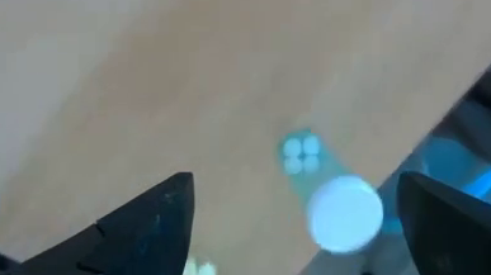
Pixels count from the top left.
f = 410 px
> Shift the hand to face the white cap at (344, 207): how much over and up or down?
right: 21 millimetres, down: 21 millimetres
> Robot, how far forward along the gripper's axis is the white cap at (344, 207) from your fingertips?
27 millimetres
